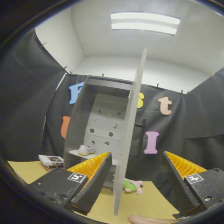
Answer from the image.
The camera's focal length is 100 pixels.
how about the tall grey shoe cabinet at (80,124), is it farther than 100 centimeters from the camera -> no
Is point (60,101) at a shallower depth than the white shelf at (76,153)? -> no
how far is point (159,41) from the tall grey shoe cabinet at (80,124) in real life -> ~200 centimeters
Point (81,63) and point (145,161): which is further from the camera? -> point (81,63)
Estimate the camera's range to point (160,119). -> ~120 centimeters
